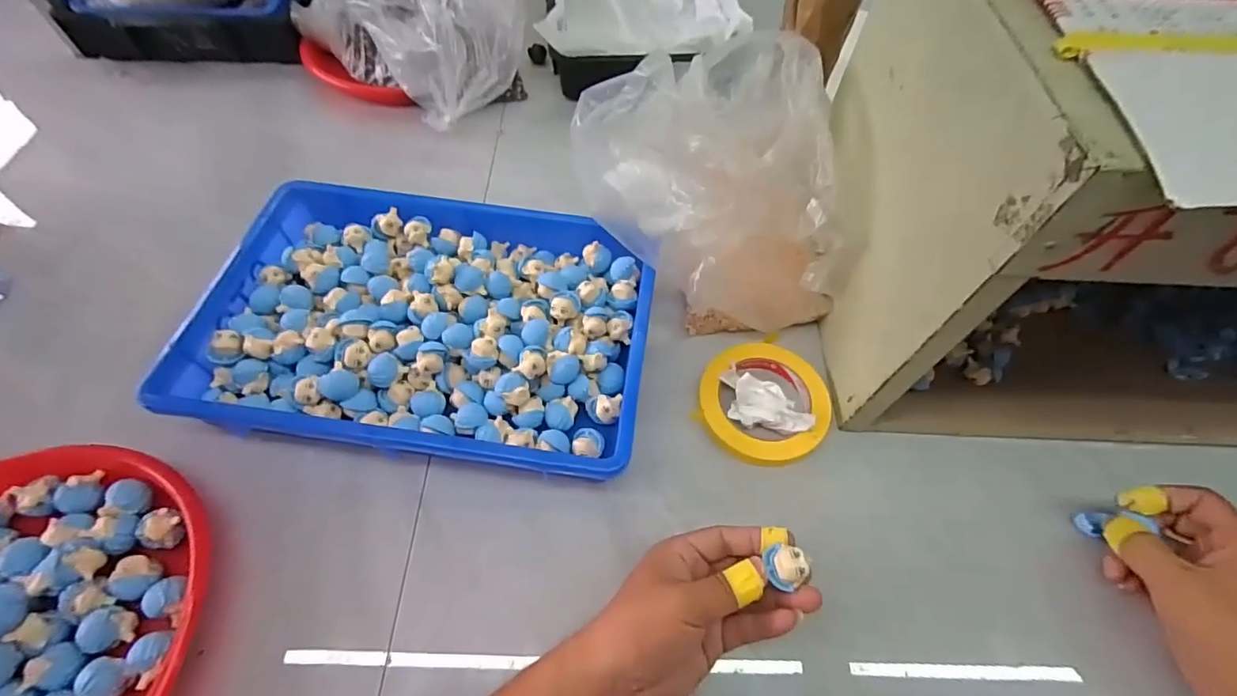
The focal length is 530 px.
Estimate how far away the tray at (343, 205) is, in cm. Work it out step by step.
Opposite edges: (152, 366), (635, 434)
Actual span: about 43.9 cm
Apparent span = sqrt((635 - 152)^2 + (434 - 366)^2) = 488 px
Depth = focal length * actual span / apparent span = 530 * 43.9 / 488 = 47.7 cm
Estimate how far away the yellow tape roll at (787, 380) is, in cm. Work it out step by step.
Opposite edges: (698, 402), (832, 402)
Actual span: about 11.7 cm
Apparent span = 832 - 698 = 134 px
Depth = focal length * actual span / apparent span = 530 * 11.7 / 134 = 46.3 cm
